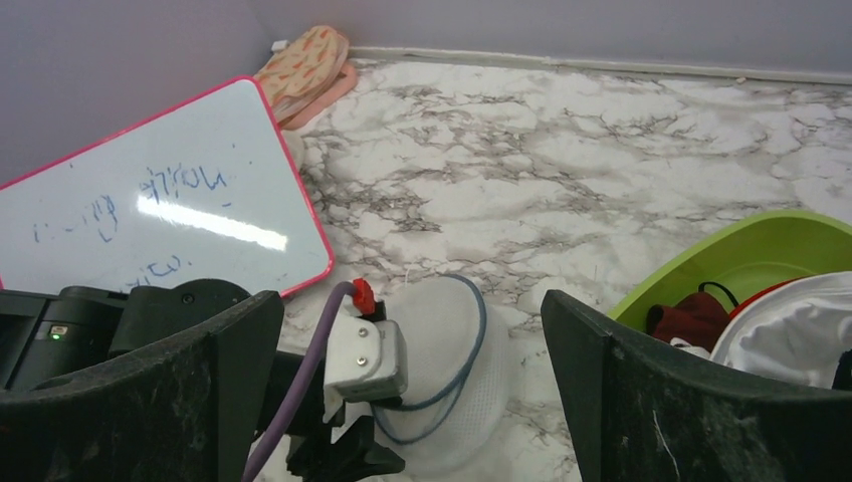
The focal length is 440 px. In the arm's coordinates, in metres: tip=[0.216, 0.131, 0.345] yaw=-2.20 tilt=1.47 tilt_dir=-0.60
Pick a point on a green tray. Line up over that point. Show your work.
Green tray: at (779, 246)
Where the gripper would land: (510, 450)
Gap right in the image ≈ 0.276 m
Gap up in the image ≈ 0.155 m
Image right, in the arm's axes = (cos(yaw), sin(yaw)) = (cos(-2.20), sin(-2.20)) = (-0.589, -0.808)
Image up, in the arm's axes = (-sin(yaw), cos(yaw)) = (0.808, -0.589)
Move = gap right * image right + gap up * image up = 0.276 * (-0.589, -0.808) + 0.155 * (0.808, -0.589) = (-0.037, -0.314) m
Goal = tip + move = (0.216, 0.131) + (-0.037, -0.314) = (0.179, -0.183) m
Length of the move = sqrt((-0.037)^2 + (-0.314)^2) = 0.316 m
Lined up already (within 0.02 m)? 0.316 >= 0.02, so no
